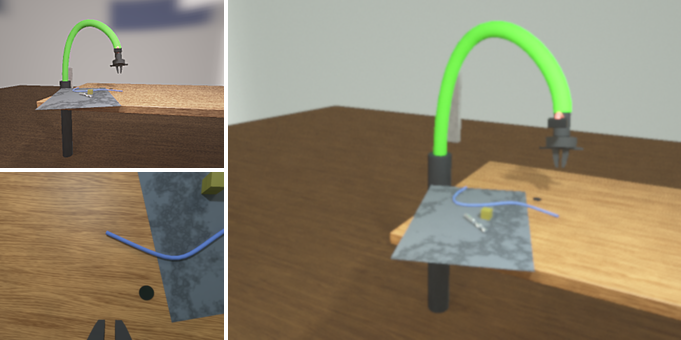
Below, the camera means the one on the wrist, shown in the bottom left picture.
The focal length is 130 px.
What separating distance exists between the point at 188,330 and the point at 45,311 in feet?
0.823

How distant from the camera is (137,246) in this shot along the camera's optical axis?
0.210 metres

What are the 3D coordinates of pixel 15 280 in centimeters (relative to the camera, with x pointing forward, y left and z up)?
(23.6, 17.9, -4.6)

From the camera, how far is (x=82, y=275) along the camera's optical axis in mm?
225

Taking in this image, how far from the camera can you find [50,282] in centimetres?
23.0

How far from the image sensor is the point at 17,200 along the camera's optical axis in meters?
0.234

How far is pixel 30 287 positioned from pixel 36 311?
0.046 metres

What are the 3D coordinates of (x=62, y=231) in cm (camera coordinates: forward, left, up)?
(22.8, 8.8, 4.5)

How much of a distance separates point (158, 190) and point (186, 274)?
148 millimetres

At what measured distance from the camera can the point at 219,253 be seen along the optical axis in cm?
20.6

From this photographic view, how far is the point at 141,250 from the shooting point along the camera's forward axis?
8.32 inches

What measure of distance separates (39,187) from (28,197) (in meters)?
0.027

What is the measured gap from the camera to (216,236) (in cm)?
19.9

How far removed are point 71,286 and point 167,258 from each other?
0.564ft

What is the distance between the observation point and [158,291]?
0.705ft

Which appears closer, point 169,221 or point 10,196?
point 169,221

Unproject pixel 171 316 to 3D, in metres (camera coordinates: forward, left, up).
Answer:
(0.213, -0.101, -0.102)

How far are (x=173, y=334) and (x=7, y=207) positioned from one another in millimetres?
373

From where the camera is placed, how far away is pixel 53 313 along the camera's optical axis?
0.756 feet
